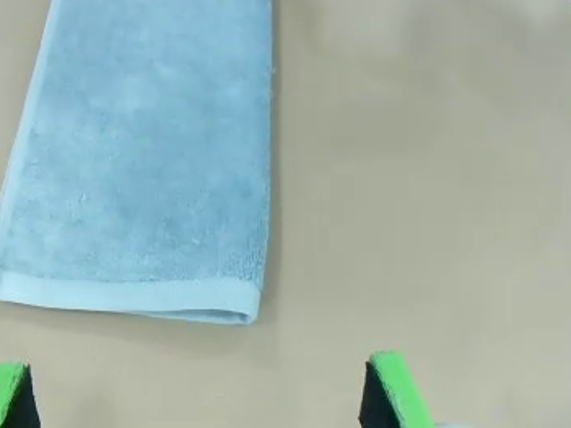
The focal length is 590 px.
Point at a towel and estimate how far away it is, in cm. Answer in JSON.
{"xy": [132, 204], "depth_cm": 36.2}
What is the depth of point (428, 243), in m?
0.36
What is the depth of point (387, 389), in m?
0.12
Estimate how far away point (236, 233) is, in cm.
34.6
